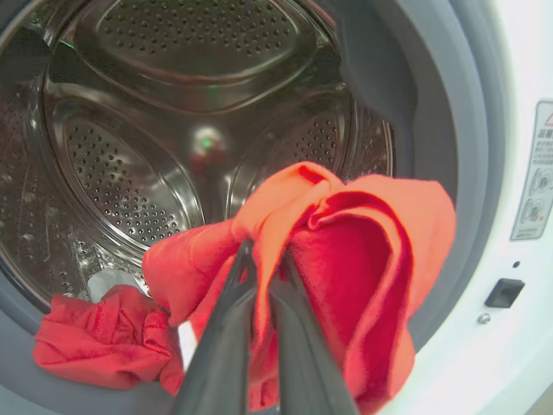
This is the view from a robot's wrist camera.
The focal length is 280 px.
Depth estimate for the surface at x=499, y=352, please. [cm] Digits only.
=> 20.8
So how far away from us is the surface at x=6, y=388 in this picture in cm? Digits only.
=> 15.8
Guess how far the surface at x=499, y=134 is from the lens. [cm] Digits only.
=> 14.4
